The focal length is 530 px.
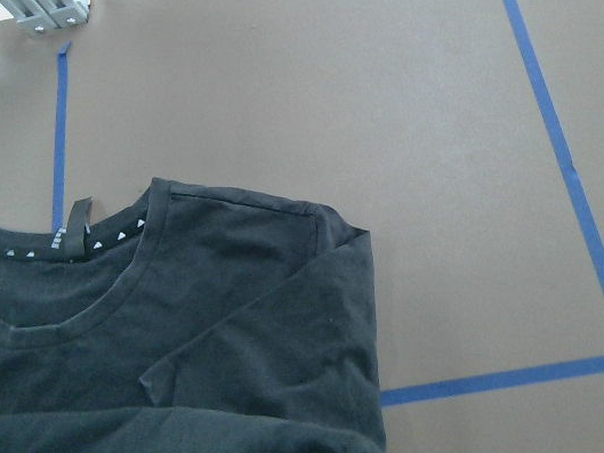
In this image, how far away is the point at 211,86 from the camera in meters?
0.454

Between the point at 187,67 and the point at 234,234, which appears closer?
the point at 234,234

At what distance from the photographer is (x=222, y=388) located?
0.373 m

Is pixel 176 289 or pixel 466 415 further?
pixel 176 289

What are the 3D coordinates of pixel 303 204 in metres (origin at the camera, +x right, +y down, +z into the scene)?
(0.001, -0.017, 0.400)

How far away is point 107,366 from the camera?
0.391m

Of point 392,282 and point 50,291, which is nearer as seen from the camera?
point 392,282

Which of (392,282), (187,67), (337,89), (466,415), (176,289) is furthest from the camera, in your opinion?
(187,67)

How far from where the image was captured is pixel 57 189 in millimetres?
448

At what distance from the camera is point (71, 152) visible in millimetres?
457

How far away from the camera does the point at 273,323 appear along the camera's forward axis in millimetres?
378

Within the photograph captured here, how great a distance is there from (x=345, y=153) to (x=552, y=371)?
0.209 meters

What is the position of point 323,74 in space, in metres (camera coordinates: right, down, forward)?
(0.018, -0.128, 0.440)

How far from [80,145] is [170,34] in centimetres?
13.0

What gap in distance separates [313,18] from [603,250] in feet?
0.973

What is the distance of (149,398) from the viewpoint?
37.9 cm

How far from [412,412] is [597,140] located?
0.771 feet

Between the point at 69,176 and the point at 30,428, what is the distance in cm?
20.0

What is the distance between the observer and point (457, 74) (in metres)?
0.419

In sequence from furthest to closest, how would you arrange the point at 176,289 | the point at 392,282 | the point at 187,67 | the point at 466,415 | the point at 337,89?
1. the point at 187,67
2. the point at 337,89
3. the point at 176,289
4. the point at 392,282
5. the point at 466,415

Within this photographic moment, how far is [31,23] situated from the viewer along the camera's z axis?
0.484m

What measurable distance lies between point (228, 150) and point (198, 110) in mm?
50

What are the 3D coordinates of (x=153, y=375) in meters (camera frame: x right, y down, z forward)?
(-0.107, 0.108, 0.384)
